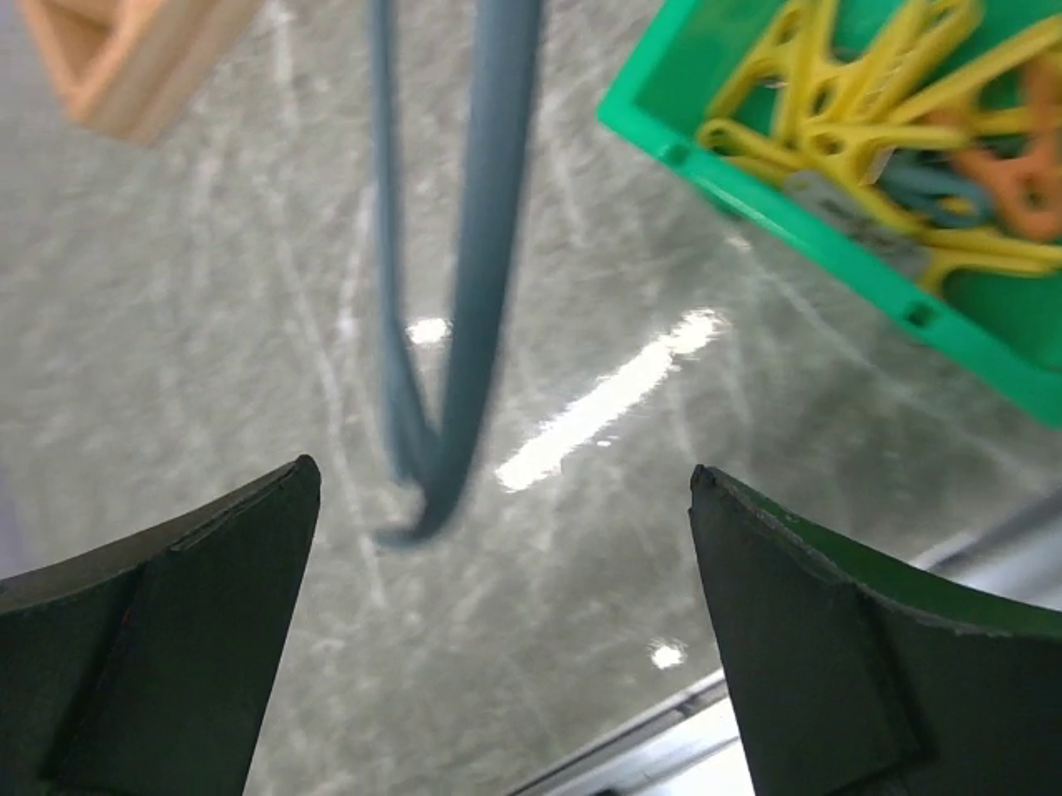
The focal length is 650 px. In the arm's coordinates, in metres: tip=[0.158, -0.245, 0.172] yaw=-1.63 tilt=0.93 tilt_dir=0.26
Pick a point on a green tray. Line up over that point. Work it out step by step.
Green tray: at (755, 191)
Spot straight below the gripper: (657, 438)
Gap right in the image ≈ 0.048 m
Gap up in the image ≈ 0.083 m
Image right, in the arm's axes = (cos(yaw), sin(yaw)) = (cos(-1.63), sin(-1.63)) = (-0.059, -0.998)
Image up, in the arm's axes = (-sin(yaw), cos(yaw)) = (0.998, -0.059)
Move = gap right * image right + gap up * image up = 0.048 * (-0.059, -0.998) + 0.083 * (0.998, -0.059) = (0.080, -0.053) m
Target = tip + move = (0.158, -0.245) + (0.080, -0.053) = (0.238, -0.298) m
Length of the move = sqrt(0.080^2 + (-0.053)^2) = 0.096 m
Lined up already (within 0.02 m)? 0.096 >= 0.02, so no
